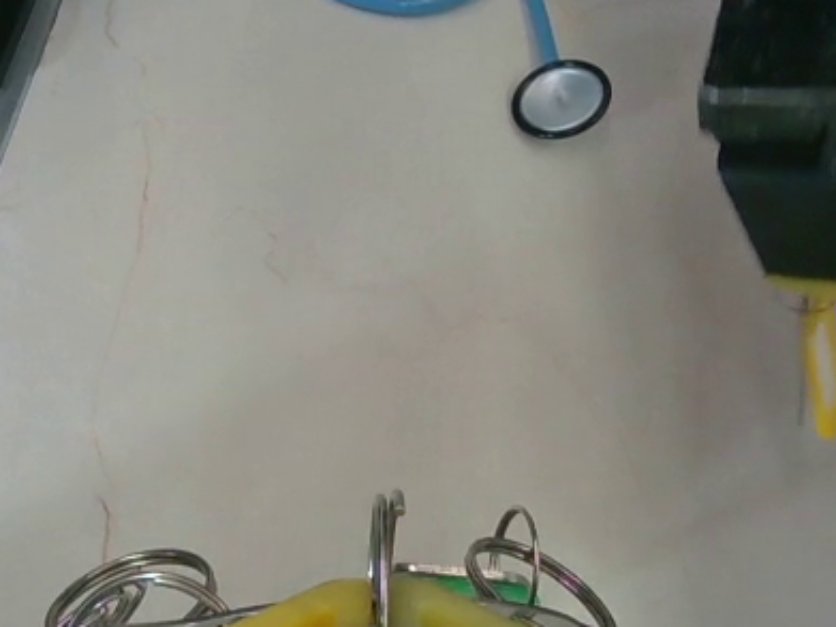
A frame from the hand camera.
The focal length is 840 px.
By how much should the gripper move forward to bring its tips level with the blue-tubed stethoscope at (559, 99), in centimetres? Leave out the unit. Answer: 33.0
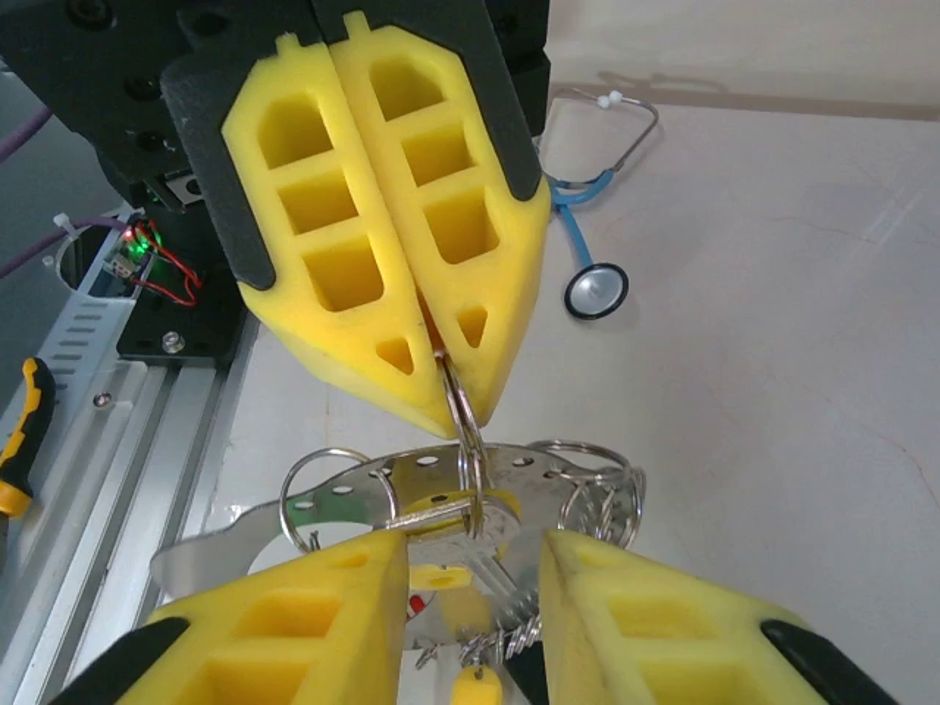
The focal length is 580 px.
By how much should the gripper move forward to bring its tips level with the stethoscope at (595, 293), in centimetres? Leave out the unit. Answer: 30.8
